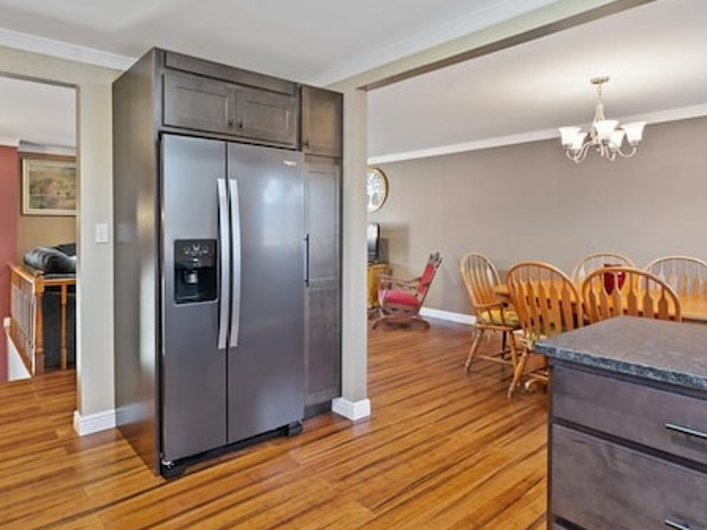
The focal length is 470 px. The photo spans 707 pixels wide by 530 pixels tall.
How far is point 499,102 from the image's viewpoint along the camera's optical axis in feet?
13.8

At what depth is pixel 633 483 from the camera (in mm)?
1168

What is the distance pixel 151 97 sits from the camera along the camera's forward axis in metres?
2.31

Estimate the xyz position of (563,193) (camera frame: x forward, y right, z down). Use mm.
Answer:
(5482, 2416, -830)

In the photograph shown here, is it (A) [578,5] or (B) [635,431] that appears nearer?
(B) [635,431]

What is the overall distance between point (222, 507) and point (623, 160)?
494 cm

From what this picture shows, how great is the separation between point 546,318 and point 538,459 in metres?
1.00

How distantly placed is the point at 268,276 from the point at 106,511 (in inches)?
53.8

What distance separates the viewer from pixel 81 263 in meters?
2.81

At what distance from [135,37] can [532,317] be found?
10.4 feet

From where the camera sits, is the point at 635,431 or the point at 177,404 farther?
the point at 177,404

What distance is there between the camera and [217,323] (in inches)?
99.6

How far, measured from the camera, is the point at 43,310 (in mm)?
4088

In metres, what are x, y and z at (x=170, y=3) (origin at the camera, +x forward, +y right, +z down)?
(2.20, -0.90, -1.29)

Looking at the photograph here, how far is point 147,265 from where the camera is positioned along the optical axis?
7.99 feet

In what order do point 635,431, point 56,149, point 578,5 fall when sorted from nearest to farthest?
1. point 635,431
2. point 578,5
3. point 56,149

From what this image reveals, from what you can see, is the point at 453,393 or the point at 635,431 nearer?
the point at 635,431

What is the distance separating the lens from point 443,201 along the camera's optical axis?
6.70 meters

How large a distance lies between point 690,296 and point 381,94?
293 cm

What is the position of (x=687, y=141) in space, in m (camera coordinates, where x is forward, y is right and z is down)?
(4.57, 3.17, -1.18)

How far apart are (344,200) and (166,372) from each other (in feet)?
5.18

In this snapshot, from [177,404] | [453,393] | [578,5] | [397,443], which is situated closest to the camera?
[578,5]

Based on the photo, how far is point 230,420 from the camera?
8.68 feet
